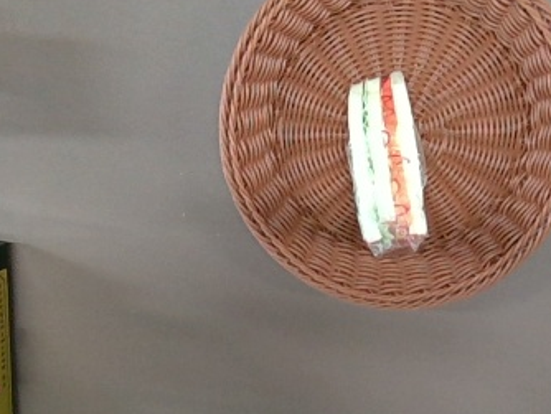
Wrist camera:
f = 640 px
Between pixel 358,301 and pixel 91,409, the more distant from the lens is pixel 91,409.
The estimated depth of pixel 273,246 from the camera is 56 cm.
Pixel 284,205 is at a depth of 58 cm.
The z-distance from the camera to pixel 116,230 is 64 cm.
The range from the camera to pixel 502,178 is 55 cm.
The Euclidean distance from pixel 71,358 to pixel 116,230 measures 15 cm.
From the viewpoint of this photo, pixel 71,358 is 68 cm away.
